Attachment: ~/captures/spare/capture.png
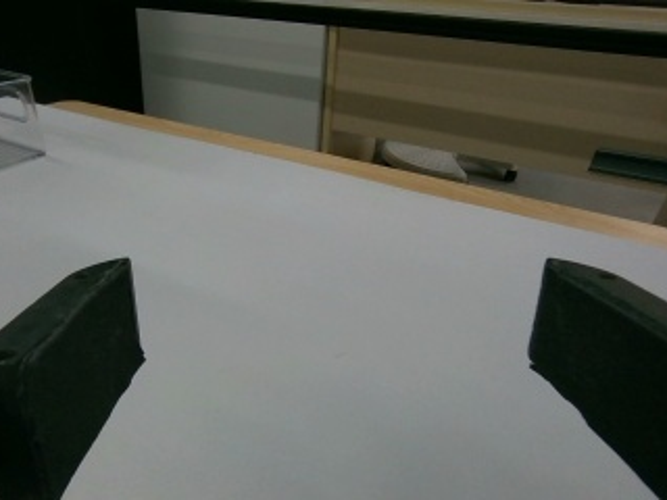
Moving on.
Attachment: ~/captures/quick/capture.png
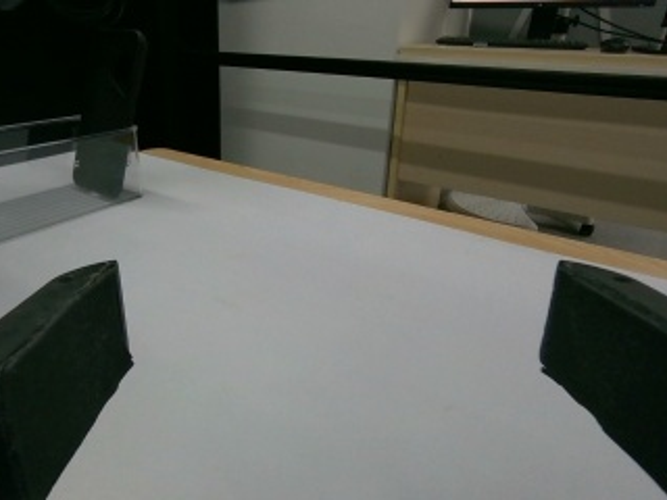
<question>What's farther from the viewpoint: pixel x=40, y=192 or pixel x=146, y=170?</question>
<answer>pixel x=146, y=170</answer>
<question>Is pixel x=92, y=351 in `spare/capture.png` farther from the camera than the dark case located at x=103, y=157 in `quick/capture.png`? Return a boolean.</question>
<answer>False</answer>
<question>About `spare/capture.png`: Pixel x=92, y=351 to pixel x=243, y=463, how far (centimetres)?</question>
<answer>12.2</answer>
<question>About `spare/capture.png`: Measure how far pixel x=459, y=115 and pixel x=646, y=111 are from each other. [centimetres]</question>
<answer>44.8</answer>
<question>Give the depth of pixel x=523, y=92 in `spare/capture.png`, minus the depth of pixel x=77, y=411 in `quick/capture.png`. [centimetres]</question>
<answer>120.8</answer>
